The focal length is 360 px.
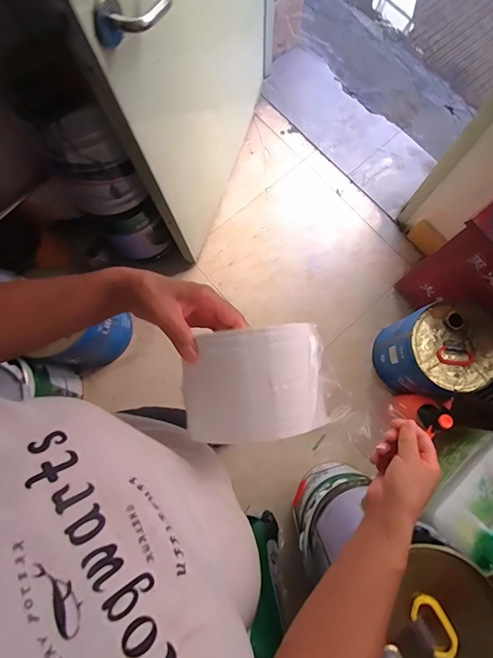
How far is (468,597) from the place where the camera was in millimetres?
655

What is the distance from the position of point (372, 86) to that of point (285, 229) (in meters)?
0.922

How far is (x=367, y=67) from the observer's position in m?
1.618

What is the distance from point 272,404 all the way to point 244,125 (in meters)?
1.443

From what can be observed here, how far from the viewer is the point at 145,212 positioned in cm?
104.6

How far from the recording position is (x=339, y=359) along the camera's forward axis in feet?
4.112

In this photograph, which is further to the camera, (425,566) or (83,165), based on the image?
(83,165)

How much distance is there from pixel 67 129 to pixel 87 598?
80.1 centimetres

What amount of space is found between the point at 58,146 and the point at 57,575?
811mm

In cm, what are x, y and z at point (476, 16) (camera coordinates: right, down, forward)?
(111.9, -151.8, 162.7)

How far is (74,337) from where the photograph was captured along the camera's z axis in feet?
3.122

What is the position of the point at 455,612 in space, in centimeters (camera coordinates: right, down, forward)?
(37.5, 50.4, 65.4)

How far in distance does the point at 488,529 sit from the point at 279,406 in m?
0.793

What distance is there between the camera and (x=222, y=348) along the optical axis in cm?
31.5

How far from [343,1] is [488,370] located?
182.5cm

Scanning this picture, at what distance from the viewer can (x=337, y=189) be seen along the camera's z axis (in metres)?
1.350

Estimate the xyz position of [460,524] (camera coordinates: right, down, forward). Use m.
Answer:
(0.485, 0.439, 0.817)

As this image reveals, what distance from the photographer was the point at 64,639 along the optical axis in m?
0.180

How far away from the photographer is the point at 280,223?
4.345 feet

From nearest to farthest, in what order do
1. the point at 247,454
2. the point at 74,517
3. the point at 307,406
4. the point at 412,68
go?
1. the point at 74,517
2. the point at 307,406
3. the point at 247,454
4. the point at 412,68

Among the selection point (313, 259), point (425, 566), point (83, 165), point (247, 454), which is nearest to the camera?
point (425, 566)

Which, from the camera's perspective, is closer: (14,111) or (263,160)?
(14,111)

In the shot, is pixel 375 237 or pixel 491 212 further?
pixel 375 237
